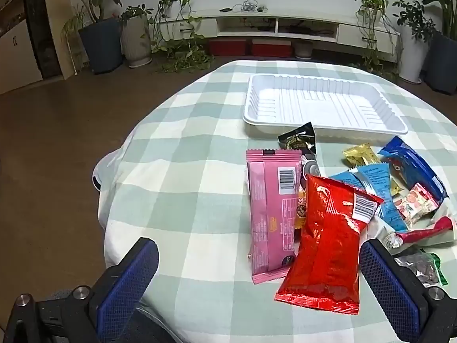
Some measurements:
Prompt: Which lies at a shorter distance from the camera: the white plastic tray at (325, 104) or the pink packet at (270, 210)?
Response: The pink packet

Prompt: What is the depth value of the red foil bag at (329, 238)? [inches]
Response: ~7.9 in

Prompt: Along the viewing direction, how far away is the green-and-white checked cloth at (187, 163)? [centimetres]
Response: ~33.2 cm

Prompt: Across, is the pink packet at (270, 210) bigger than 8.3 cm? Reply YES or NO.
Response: NO

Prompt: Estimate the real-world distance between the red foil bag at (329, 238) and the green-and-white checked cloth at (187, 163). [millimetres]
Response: ~221 mm

